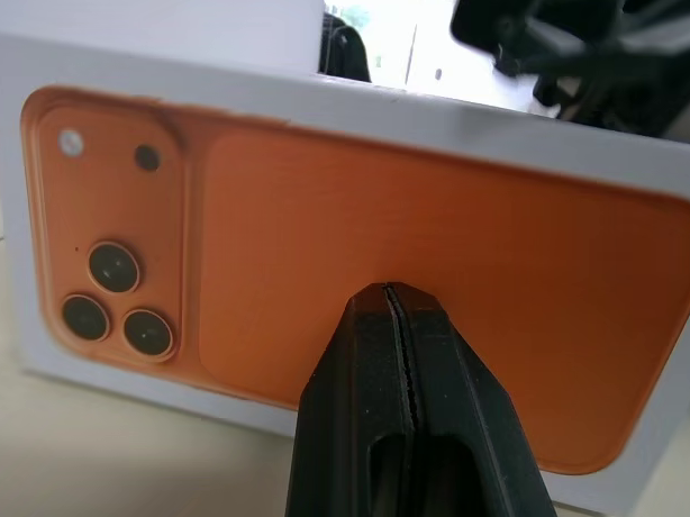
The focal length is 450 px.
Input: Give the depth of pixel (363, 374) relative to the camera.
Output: 6.3 centimetres
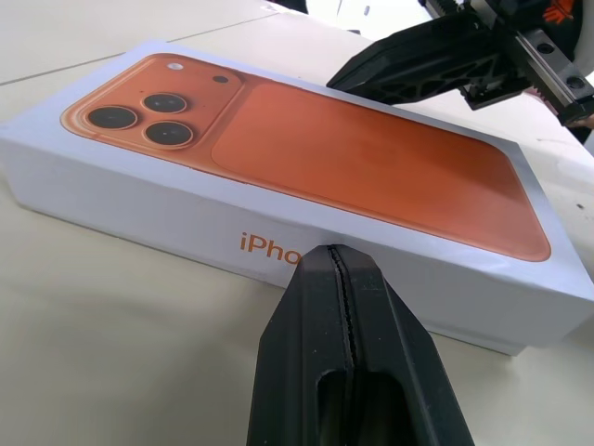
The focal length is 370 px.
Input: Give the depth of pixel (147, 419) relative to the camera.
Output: 8.3 centimetres
